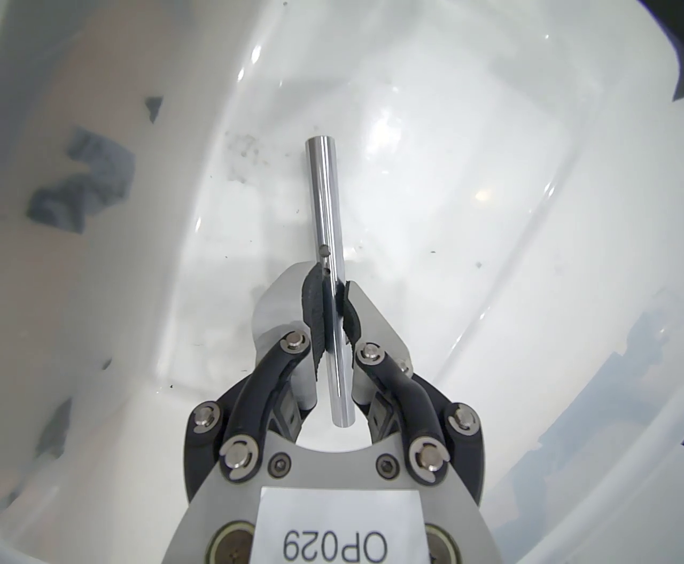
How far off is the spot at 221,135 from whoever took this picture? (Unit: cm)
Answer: 11.9 centimeters
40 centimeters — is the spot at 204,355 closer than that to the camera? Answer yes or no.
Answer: yes
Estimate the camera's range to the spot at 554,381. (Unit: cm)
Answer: 18.1 centimeters
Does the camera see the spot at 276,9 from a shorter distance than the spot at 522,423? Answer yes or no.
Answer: yes
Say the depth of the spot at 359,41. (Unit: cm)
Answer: 11.2 centimeters
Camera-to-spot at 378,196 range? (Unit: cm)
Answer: 13.3 centimeters
